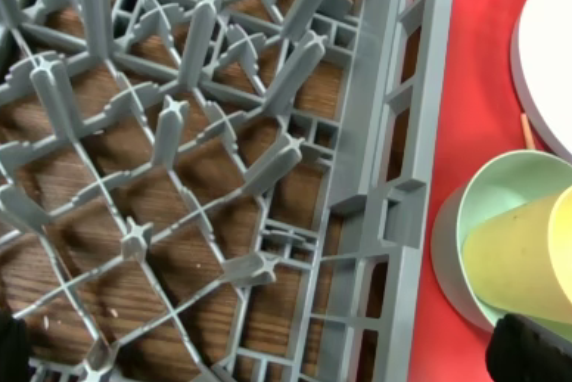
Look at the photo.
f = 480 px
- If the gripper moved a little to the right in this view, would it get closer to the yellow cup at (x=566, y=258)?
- yes
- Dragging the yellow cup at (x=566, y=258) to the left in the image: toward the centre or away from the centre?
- toward the centre
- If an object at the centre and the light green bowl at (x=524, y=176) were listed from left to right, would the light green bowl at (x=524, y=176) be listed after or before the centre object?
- after
